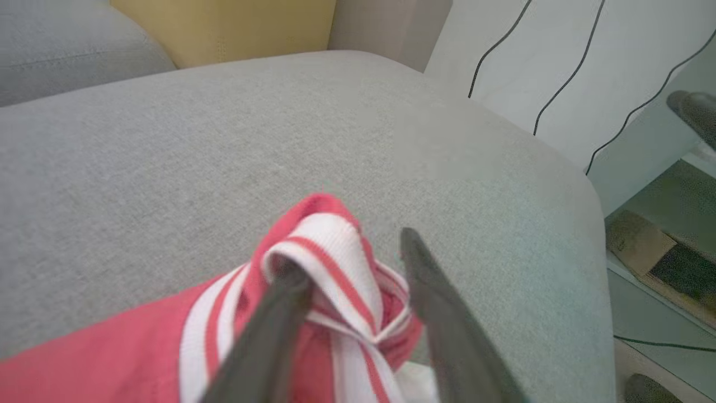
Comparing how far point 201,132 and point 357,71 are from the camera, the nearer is point 201,132.
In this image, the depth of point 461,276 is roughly 192 mm.
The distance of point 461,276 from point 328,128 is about 180 mm.
